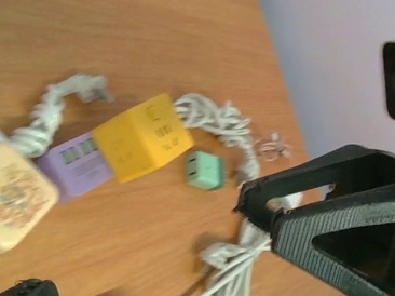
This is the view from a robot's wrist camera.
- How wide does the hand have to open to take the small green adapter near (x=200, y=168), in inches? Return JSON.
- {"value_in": 2.0}
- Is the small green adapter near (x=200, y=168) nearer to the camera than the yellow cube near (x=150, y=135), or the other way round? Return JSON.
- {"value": "yellow cube"}
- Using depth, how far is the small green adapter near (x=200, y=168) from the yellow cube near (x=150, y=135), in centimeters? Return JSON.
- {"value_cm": 14.5}
